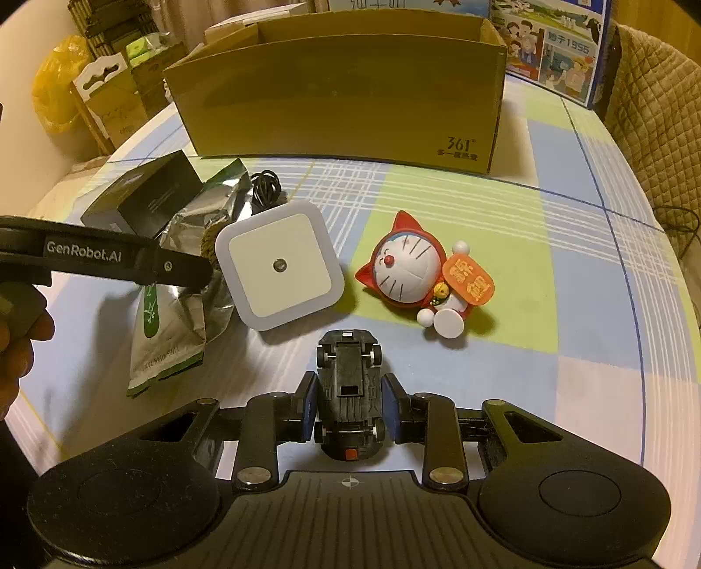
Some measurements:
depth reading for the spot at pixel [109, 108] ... 33.5 inches
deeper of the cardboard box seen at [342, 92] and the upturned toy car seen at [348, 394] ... the cardboard box
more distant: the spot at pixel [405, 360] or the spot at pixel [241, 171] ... the spot at pixel [241, 171]
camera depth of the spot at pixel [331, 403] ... 4.9 inches
